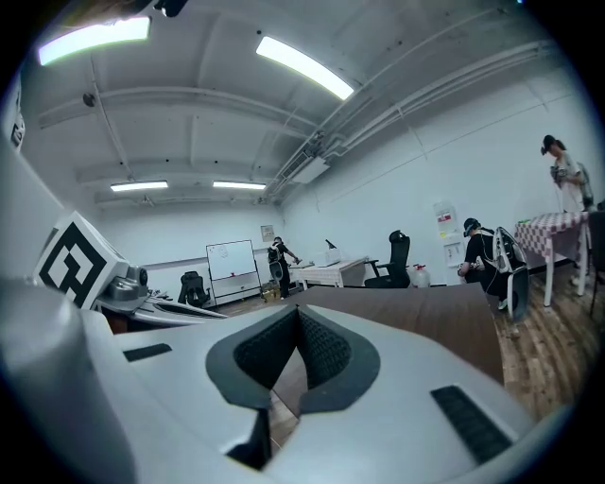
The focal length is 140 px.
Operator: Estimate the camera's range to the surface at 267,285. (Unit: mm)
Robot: 4088 mm.
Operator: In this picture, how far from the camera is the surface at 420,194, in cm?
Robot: 178.7 cm.
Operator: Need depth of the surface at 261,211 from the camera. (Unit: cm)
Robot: 463.9 cm.
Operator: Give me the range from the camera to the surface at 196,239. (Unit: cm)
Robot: 343.7 cm.
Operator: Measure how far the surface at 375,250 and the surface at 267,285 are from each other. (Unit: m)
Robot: 3.094 m.
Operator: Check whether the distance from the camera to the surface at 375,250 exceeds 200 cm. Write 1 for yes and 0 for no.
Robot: 1
